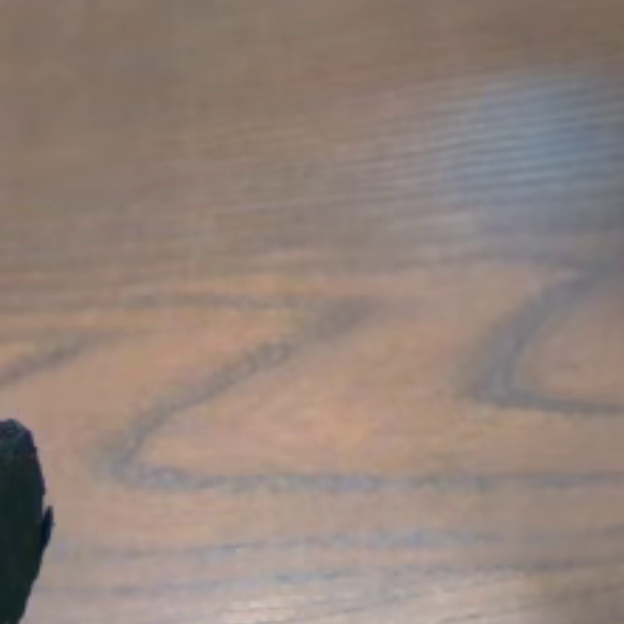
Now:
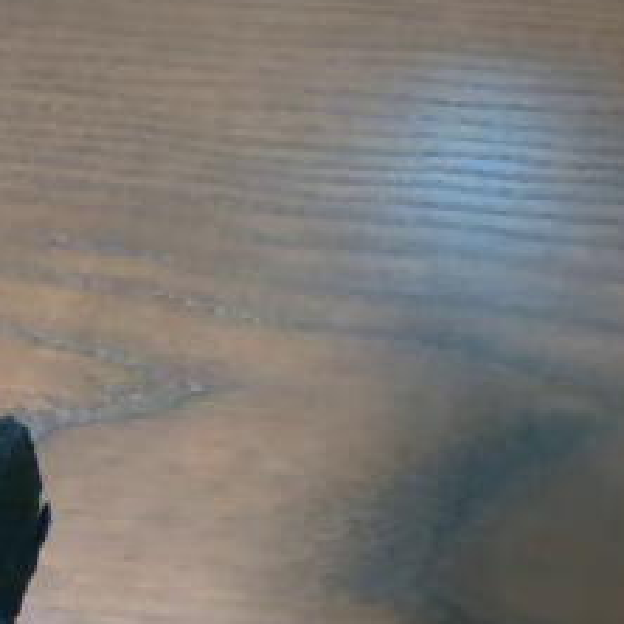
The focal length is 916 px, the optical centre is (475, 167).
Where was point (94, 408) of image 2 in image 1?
[306, 334]
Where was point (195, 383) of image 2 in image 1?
[357, 309]
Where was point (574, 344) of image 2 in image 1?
[565, 241]
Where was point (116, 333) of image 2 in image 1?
[305, 291]
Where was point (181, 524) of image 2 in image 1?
[370, 383]
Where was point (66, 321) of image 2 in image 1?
[275, 291]
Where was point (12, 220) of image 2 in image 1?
[227, 241]
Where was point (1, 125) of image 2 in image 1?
[200, 186]
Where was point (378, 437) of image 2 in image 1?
[464, 316]
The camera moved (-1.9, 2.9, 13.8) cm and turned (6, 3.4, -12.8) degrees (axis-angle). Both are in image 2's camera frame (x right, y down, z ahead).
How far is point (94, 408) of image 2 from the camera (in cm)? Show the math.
In image 1: (306, 334)
Lens distortion: small
Without the rotation = (306, 334) rotated by (-6, -3.4, 12.8) degrees = (200, 388)
Disparity in x = 200 - 94 = 106 px
Pixels from centre = 200 - 475 = -275 px
Depth = (focal length * move right - pixels from centre * move ahead) / disparity = (916 * (-1.9) - (-275) * 13.8) / 106 = (-1740.4 - (-3795)) / 106 = 2054.6 / 106 = 19.4 cm
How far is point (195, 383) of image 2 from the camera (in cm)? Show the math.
In image 1: (357, 309)
Lens distortion: small
Without the rotation = (357, 309) rotated by (-6, -3.4, 12.8) degrees = (258, 373)
Disparity in x = 258 - 195 = 63 px
Pixels from centre = 258 - 475 = -217 px
Depth = (focal length * move right - pixels from centre * move ahead) / disparity = (916 * (-1.9) - (-217) * 13.8) / 63 = (-1740.4 - (-2994.6)) / 63 = 1254.2 / 63 = 19.9 cm
